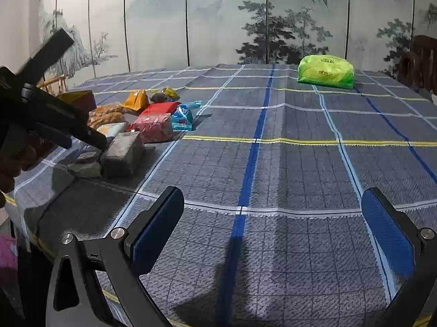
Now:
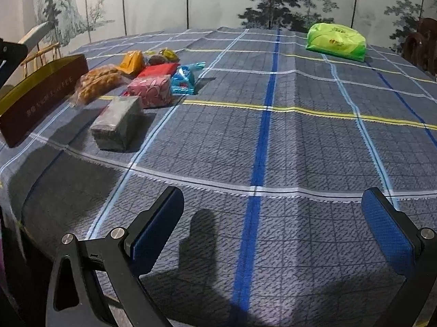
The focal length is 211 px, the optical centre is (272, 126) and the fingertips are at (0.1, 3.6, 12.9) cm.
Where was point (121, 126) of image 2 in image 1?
[127, 156]
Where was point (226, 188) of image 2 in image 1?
[217, 208]
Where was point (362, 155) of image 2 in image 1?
[341, 176]
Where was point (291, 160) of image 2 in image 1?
[273, 185]
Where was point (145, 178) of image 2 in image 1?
[149, 200]
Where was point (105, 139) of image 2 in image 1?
[114, 168]
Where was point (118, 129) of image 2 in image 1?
[125, 159]
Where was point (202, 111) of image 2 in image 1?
[199, 145]
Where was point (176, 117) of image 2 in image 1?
[177, 150]
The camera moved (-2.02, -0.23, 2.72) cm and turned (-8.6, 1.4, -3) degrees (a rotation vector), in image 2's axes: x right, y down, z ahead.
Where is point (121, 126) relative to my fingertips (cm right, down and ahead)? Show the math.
Match in image 1: (127, 156)
Lens distortion: too large to triangulate
Estimated depth ≈ 14.8 cm
Right of the camera ≈ -13.1 cm
Down from the camera ≈ 0.0 cm
From the fingertips = (right, down, depth) − fingertips = (-13.1, 0.0, 14.8) − (0.1, 3.6, 12.9) = (-13.2, -3.6, 1.9) cm
Between the fingers? no
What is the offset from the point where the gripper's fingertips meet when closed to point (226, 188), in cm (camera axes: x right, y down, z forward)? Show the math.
Match in image 1: (217, 208)
Lens distortion: too large to triangulate
Estimated depth ≈ 13.9 cm
Right of the camera ≈ -3.2 cm
Down from the camera ≈ 4.3 cm
From the fingertips = (right, down, depth) − fingertips = (-3.2, 4.3, 13.9) − (0.1, 3.6, 12.9) = (-3.3, 0.7, 1.0) cm
Between the fingers? maybe
